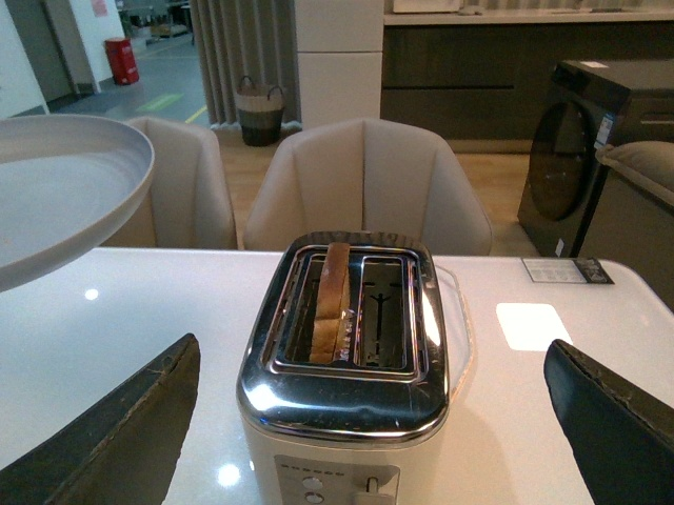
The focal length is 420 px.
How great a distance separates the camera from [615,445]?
0.08m

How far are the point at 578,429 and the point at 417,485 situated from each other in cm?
25.3

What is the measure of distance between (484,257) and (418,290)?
44.2 centimetres

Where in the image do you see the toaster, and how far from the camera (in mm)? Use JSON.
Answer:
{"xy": [337, 422], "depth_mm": 272}

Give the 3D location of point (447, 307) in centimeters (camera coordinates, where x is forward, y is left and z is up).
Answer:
(64.8, -17.0, -7.8)

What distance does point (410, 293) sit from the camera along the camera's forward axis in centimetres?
37.9

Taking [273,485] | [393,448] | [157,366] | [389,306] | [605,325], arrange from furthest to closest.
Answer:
1. [605,325]
2. [389,306]
3. [273,485]
4. [393,448]
5. [157,366]

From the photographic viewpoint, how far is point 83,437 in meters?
0.07

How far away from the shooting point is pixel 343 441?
0.882 ft

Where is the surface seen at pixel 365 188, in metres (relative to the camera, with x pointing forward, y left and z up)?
(0.931, -0.064, 0.152)

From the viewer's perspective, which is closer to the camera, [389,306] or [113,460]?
[113,460]

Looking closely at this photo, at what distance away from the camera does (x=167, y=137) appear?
93.8 centimetres

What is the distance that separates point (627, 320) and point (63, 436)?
0.74 m

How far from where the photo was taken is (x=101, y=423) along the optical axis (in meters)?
0.07

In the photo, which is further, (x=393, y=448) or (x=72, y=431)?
(x=393, y=448)

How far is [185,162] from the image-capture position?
3.041ft

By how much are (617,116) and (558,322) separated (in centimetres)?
128.9

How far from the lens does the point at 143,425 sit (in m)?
0.07
